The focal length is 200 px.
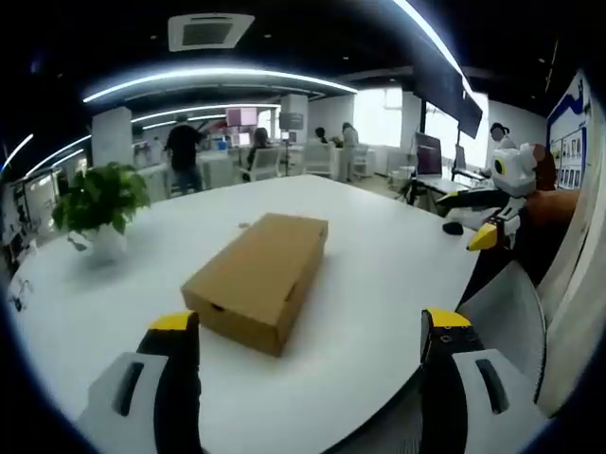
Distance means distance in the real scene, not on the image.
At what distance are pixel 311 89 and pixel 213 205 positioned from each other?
608.7 cm

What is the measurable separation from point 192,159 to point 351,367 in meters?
2.932

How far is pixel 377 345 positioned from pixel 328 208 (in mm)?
584

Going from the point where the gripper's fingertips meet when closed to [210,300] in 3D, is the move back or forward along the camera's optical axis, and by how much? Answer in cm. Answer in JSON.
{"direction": "forward", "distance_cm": 9.9}

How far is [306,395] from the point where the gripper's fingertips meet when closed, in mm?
179

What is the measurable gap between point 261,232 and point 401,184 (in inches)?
100.44

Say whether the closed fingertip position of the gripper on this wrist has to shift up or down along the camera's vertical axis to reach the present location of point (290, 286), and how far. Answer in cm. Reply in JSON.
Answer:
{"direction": "down", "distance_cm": 3.2}

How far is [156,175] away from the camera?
2.254 m

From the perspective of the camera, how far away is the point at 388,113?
14.601ft

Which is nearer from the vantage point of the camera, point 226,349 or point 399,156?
point 226,349

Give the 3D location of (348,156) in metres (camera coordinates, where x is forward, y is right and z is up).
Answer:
(3.710, 0.751, 1.346)

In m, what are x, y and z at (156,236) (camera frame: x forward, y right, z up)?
(0.536, -0.526, -0.040)

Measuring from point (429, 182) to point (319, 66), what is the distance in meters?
4.619

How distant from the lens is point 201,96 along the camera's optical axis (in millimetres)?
4362

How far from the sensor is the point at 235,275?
0.273 m

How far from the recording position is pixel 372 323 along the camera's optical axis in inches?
11.75

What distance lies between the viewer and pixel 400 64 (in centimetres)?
277.2

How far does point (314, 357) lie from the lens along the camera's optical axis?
24.4 centimetres

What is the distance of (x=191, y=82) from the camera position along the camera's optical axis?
3251 millimetres

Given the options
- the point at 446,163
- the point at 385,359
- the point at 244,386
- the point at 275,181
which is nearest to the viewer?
the point at 244,386

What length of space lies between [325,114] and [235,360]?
22.417 feet

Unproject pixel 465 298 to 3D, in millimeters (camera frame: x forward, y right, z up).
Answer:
(318, 338, -160)

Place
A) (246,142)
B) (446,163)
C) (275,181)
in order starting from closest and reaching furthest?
(275,181), (246,142), (446,163)

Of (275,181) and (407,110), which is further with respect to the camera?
(407,110)

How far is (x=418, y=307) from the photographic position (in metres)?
0.320

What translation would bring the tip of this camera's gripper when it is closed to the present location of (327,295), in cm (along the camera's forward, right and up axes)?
(24.0, 3.4, -8.3)

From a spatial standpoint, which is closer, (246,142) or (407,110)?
(246,142)
